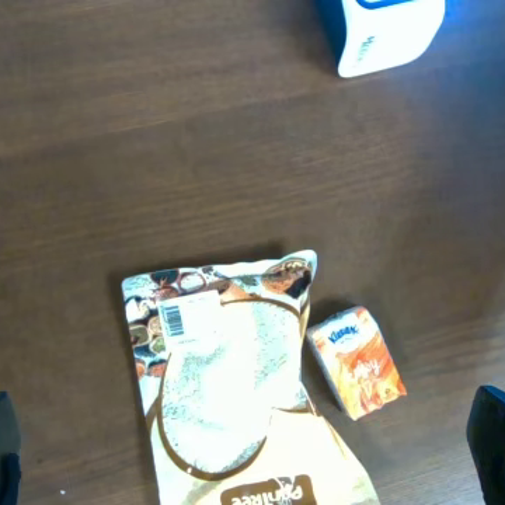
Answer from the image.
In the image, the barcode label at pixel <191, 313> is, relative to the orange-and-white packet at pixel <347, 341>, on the left.
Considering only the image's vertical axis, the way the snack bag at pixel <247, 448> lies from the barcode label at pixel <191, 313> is down.
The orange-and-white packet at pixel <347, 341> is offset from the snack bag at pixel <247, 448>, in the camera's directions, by 3.0 in right, 3.1 in up and 0.4 in forward.
